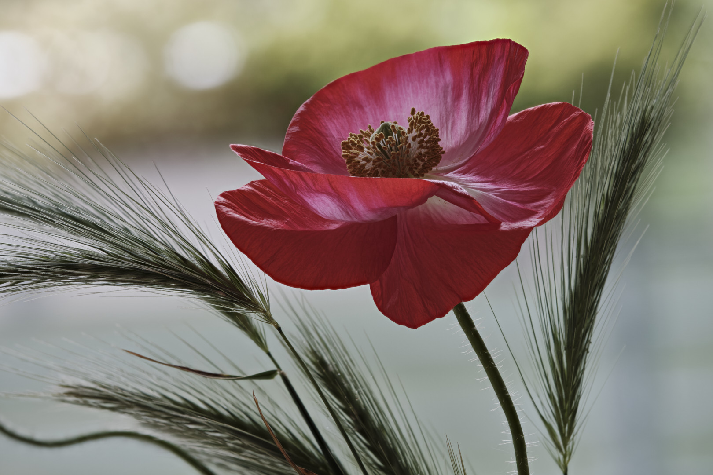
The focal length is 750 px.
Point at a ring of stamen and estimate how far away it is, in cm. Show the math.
Pixel: (394, 149)
Endpoints: (342, 157), (440, 140)
Apparent size = sqrt((440 - 342)^2 + (157 - 140)^2) = 99 px
True size ≈ 1.9 cm
Depth = focal length * true size / apparent size = 750 * 1.9 / 99 = 14.4 cm
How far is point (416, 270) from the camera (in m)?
0.130
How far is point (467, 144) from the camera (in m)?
0.147
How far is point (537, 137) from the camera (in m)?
0.138
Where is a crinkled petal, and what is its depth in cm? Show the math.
Pixel: (421, 86)
Endpoints: (287, 135), (524, 69)
Apparent size = sqrt((524 - 287)^2 + (135 - 69)^2) = 246 px
True size ≈ 5.0 cm
Depth = focal length * true size / apparent size = 750 * 5.0 / 246 = 15.2 cm
